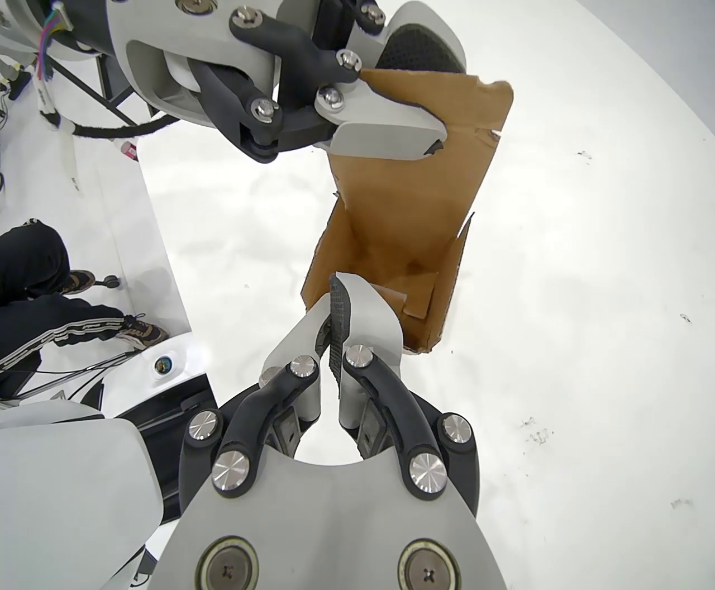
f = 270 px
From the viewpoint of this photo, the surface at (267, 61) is 0.081 m away.
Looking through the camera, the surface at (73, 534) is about 0.216 m away.
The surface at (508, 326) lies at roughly 0.242 m from the camera.
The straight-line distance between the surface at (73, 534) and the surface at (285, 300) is 0.273 m.
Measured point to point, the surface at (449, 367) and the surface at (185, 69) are 0.270 m apart.
